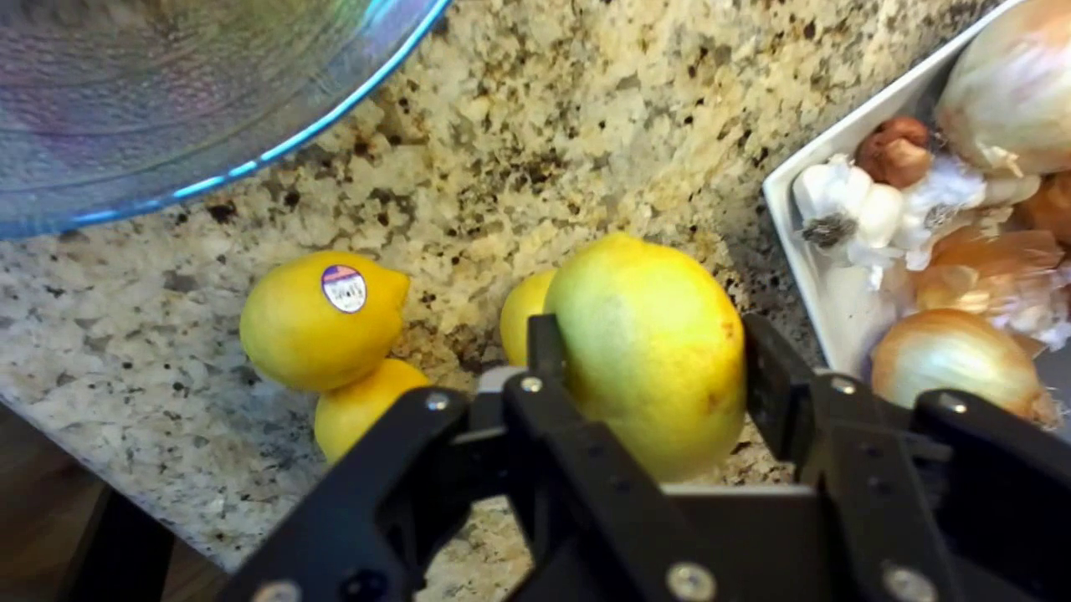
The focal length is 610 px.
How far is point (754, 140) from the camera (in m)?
0.343
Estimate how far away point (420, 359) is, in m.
0.323
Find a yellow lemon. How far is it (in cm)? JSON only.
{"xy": [648, 377], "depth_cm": 15.1}
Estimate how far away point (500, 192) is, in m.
0.304
